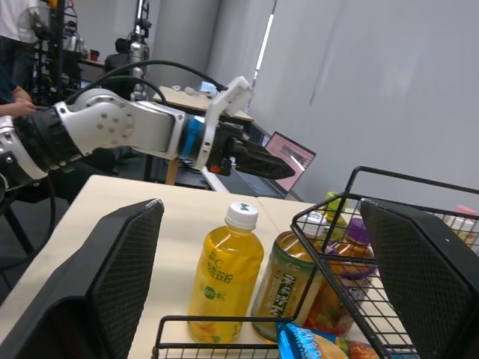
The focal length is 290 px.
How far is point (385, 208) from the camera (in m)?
0.09
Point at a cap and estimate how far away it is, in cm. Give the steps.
Pixel: (242, 216)
Opposite edges: (228, 212), (257, 219)
Apparent span = sqrt((257 - 228)^2 + (219 - 212)^2) = 30 px
True span ≈ 3.0 cm
Depth = focal length * true span / apparent span = 290 * 3.0 / 30 = 29.0 cm
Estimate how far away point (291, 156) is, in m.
1.28
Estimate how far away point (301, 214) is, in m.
0.24
